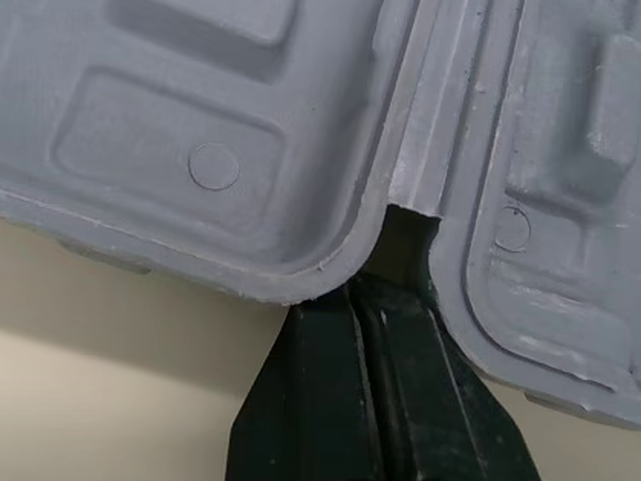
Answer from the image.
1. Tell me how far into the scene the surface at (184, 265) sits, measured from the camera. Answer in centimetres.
It's roughly 7.2 cm from the lens.
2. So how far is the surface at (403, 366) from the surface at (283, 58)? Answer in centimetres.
Close to 5.6 cm.
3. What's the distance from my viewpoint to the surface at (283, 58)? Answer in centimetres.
Roughly 10.0 cm from the viewpoint.
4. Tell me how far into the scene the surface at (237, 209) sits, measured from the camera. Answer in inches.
Roughly 3.7 in.
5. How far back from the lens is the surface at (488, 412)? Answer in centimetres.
The camera is 6.9 cm from the surface at (488, 412).
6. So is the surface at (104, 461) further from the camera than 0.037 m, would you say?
yes
